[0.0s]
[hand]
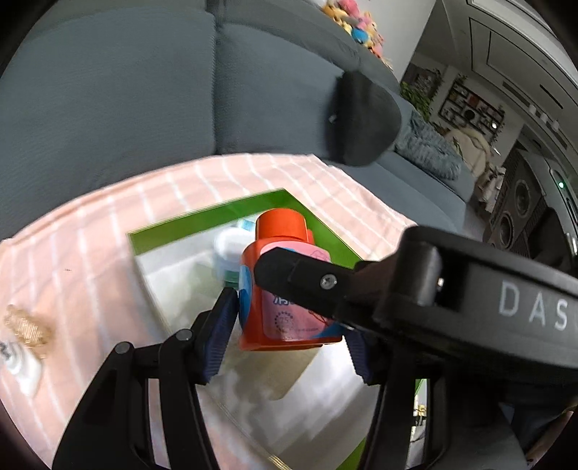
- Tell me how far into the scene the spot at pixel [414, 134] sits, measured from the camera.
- 1.051 meters.
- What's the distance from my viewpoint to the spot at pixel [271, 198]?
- 0.269 meters.
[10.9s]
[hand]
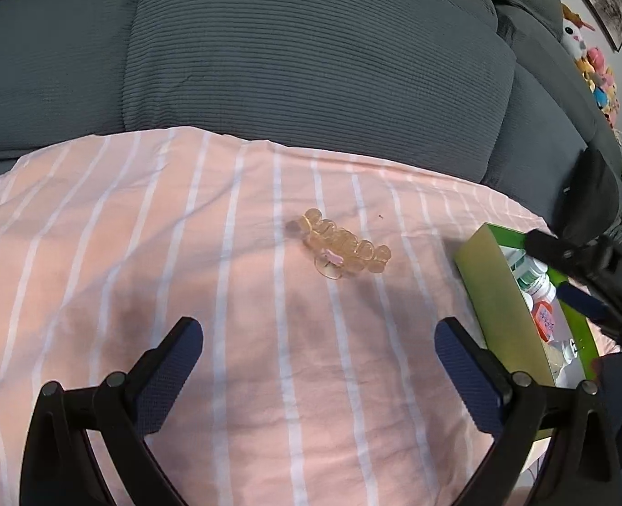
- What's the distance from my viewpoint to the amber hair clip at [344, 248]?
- 0.265 meters.
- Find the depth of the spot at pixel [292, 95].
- 0.319 meters.
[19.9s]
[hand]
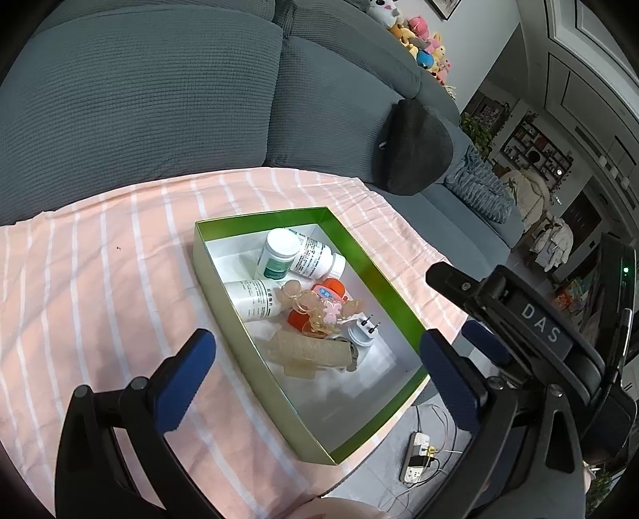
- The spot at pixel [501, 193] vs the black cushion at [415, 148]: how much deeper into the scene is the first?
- 0.461 meters.
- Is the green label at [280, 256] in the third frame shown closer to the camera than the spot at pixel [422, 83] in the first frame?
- Yes.
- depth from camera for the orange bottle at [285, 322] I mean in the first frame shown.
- 0.084 meters.
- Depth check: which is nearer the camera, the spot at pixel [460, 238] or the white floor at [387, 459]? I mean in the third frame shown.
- The white floor at [387, 459].
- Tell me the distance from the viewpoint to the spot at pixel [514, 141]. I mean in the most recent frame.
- 2.800 meters.
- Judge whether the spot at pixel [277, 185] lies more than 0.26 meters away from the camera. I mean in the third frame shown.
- Yes.
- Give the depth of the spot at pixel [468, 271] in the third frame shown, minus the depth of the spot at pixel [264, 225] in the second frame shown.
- 0.314 meters.
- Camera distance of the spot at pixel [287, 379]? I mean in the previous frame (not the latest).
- 0.205 meters.
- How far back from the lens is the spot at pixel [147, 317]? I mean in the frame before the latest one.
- 0.199 meters.
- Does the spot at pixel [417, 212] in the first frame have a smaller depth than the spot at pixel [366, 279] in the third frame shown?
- No.
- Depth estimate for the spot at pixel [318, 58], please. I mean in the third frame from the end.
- 0.461 meters.
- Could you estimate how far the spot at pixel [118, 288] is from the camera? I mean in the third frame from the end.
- 0.180 meters.
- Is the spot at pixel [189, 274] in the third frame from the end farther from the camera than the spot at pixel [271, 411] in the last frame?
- Yes.
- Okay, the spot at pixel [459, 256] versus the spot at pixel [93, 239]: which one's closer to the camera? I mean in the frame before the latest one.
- The spot at pixel [93, 239].
